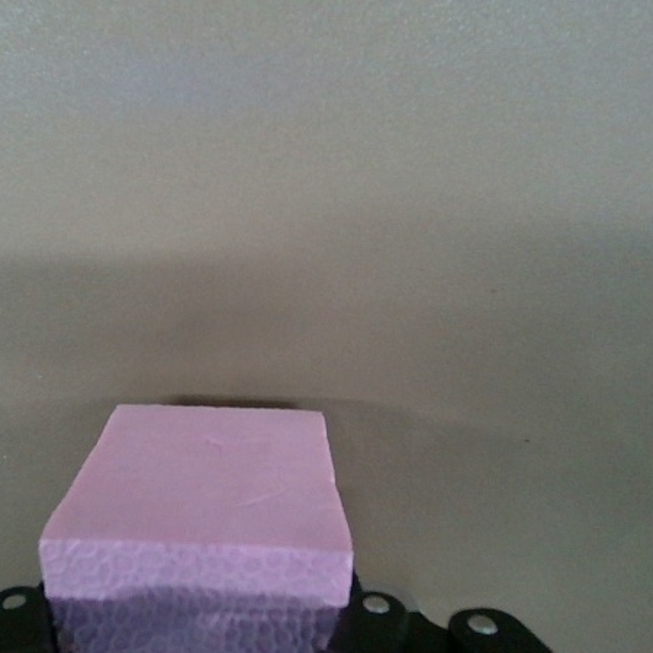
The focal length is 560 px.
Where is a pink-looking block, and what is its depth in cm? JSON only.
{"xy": [195, 547], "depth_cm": 10.3}
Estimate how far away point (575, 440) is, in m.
0.181
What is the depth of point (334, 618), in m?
0.108
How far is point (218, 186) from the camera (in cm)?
15.5
